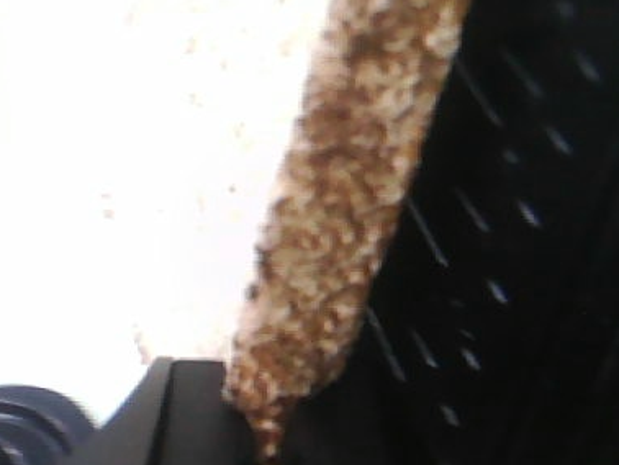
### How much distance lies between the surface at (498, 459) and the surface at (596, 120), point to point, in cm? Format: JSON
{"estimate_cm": 5}

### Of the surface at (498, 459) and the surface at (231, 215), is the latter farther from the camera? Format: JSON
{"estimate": true}

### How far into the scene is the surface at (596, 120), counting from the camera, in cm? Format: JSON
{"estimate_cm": 12}

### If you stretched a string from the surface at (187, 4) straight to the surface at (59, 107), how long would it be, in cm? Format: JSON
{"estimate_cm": 26}

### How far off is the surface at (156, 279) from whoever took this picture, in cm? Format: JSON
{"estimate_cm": 17}

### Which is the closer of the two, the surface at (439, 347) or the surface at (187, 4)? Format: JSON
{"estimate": "surface at (439, 347)"}

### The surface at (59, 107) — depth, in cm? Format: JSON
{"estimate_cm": 43}

